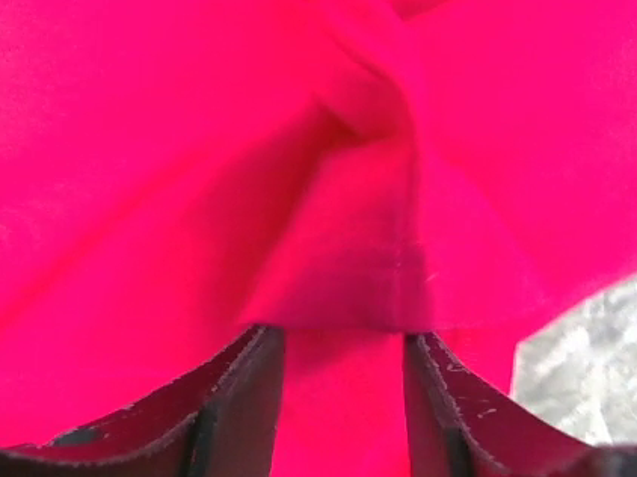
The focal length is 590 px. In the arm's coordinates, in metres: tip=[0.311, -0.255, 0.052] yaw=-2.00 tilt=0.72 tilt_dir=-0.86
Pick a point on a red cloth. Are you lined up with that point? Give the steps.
Red cloth: pixel (353, 120)
Going straight down, the gripper lands at: (312, 296)
Error right in the image ≈ 0.014 m
Error up in the image ≈ 0.051 m
Image right, in the arm's axes = (cos(yaw), sin(yaw)) = (cos(-2.00), sin(-2.00)) = (-0.416, -0.909)
Image up, in the arm's axes = (-sin(yaw), cos(yaw)) = (0.909, -0.416)
Move = error right × image right + error up × image up = 0.014 × (-0.416, -0.909) + 0.051 × (0.909, -0.416) = (0.041, -0.034) m
Target = tip + move = (0.311, -0.255) + (0.041, -0.034) = (0.352, -0.289) m
Length of the move = √(0.041² + (-0.034)²) = 0.053 m
Lined up (within 0.02 m)? 0.053 ≥ 0.02, so no
